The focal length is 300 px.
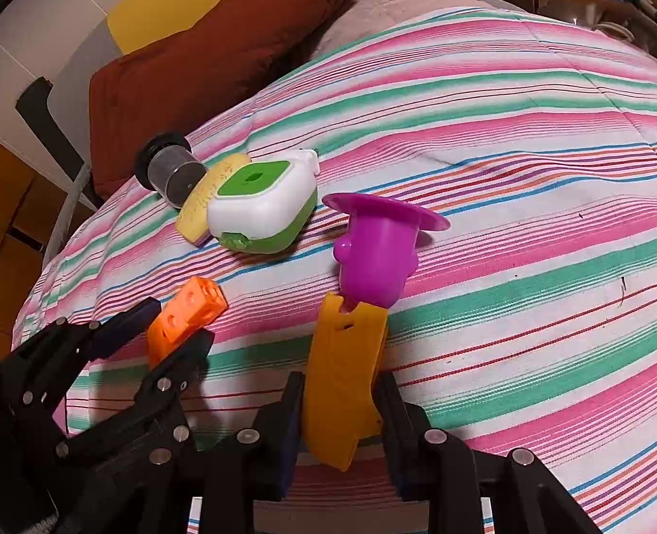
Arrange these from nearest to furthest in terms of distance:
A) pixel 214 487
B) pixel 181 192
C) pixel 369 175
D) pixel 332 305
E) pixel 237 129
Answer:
pixel 214 487
pixel 332 305
pixel 369 175
pixel 181 192
pixel 237 129

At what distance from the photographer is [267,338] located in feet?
0.491

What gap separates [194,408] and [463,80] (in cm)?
30.6

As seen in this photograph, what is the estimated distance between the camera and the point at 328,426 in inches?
4.01

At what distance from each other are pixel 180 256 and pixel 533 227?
0.230 metres

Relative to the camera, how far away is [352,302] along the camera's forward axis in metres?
0.120

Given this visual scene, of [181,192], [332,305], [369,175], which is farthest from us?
[181,192]

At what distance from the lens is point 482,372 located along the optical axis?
10.7 centimetres

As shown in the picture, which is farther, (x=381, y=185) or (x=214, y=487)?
(x=381, y=185)

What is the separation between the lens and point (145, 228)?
24.7cm

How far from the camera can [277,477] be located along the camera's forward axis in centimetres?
6.2

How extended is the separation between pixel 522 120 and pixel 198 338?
0.251 metres

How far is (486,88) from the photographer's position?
17.9 cm

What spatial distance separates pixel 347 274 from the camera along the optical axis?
0.121 m

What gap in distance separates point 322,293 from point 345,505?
4.15 inches

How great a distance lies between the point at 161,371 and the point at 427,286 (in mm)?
134

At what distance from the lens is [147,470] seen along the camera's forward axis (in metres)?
0.054

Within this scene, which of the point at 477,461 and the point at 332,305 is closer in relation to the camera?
the point at 477,461

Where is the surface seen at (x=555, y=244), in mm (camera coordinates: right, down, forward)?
(113, -15, 117)

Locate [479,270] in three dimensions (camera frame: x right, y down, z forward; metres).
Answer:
(0.071, 0.000, 0.126)

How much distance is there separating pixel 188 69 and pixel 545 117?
0.415 metres

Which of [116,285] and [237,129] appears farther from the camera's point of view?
[237,129]

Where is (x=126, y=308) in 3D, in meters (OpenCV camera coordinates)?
(-0.173, 0.030, 0.207)
